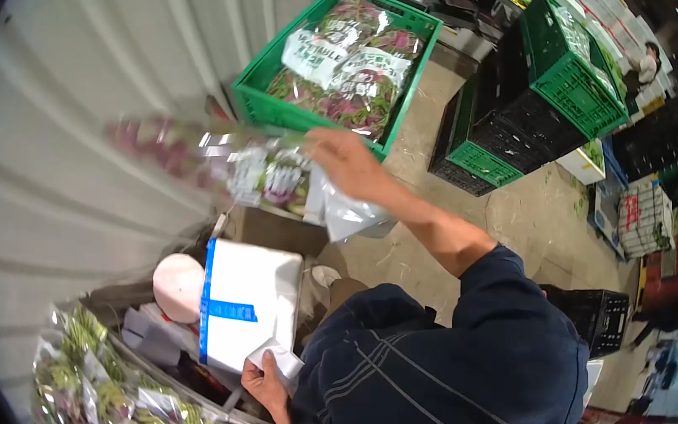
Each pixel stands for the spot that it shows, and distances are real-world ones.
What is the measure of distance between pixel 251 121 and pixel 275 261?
419 millimetres

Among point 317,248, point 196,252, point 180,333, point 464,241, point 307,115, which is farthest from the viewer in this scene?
point 317,248

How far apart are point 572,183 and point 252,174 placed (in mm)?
2771

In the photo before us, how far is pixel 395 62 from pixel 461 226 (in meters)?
0.617

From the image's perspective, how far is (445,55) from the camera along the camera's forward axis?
69.73 inches

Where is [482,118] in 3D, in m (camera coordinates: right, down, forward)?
(0.623, -0.403, 0.954)

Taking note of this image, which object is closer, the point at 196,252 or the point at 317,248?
the point at 196,252

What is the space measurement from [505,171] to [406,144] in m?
0.648

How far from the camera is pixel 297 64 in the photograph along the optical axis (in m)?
0.629

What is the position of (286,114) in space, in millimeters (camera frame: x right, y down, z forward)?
(-123, -225, 565)

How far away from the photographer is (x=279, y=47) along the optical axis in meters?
0.585

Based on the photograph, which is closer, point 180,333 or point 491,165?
point 180,333

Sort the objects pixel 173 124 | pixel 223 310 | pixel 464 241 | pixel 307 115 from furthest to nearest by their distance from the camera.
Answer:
pixel 223 310
pixel 307 115
pixel 464 241
pixel 173 124

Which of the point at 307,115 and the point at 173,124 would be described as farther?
the point at 307,115

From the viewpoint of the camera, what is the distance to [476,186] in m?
1.456

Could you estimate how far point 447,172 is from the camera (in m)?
1.452

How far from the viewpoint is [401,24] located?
2.383 ft

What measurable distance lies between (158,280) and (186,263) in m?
0.150

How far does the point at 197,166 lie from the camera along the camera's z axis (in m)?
0.271

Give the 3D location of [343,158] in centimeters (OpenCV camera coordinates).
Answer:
(0.5, -5.9, 28.3)

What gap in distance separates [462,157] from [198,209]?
1.480m

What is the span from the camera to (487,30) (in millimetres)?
1631

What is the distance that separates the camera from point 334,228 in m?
0.333
